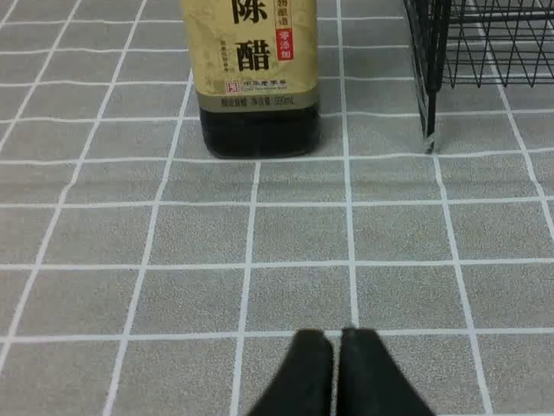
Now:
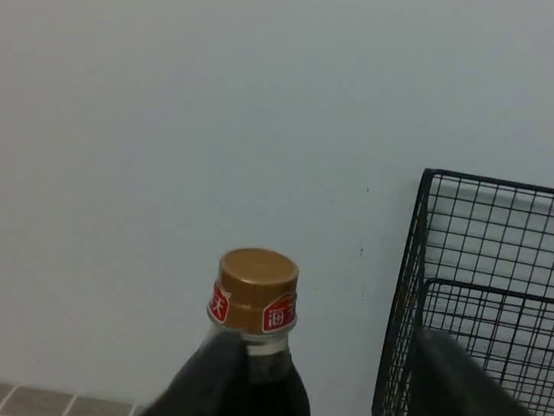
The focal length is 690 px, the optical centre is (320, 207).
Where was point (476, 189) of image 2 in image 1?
out of view
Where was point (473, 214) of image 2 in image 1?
out of view
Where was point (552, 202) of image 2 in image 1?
out of view
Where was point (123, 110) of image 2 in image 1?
out of view
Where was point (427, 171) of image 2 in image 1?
out of view
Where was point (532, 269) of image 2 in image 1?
out of view
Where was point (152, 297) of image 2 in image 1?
out of view
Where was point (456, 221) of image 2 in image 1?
out of view
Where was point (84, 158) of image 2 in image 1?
out of view
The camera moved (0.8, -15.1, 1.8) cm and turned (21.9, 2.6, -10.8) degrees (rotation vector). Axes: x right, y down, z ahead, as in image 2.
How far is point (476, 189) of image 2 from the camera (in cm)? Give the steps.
In image 1: out of view, so can't triangulate
Estimated depth ≈ 48.6 cm
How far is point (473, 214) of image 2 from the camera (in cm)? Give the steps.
In image 1: out of view, so can't triangulate
Estimated depth ≈ 49.2 cm
